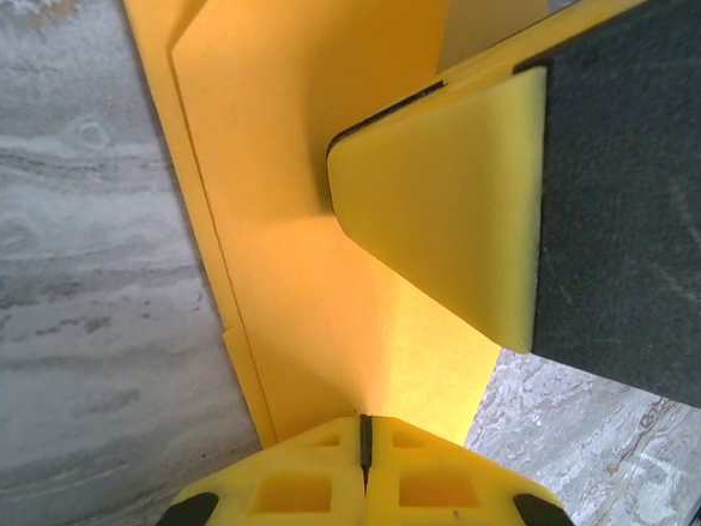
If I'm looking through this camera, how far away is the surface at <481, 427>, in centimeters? About 12.2 cm.
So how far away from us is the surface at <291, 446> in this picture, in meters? About 0.076 m.
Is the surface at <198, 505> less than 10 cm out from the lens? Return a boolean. True
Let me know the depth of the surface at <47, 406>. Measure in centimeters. About 6.4 cm.
